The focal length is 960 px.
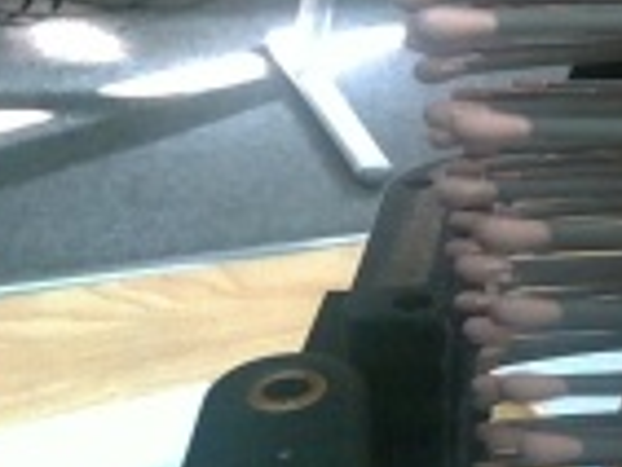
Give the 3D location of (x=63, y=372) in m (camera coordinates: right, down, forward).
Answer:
(-0.106, 0.061, 0.458)

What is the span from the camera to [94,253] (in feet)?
4.847

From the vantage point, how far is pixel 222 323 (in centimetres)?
49.5

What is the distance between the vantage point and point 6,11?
197.8cm

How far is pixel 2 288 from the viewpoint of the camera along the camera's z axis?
4.577 feet

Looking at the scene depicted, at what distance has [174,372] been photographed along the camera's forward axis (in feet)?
1.526

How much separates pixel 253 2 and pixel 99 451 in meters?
1.910

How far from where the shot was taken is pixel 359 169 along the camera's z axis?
1.741m

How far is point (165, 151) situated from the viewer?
1.709 meters

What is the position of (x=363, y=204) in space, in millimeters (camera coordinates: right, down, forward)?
(96, -50, 1684)

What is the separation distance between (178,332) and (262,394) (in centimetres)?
41.4

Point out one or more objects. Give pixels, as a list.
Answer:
- bristles (619,226)

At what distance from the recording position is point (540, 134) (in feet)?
0.213

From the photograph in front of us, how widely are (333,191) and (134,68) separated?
482 mm

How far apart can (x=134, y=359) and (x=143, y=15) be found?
1.693 m
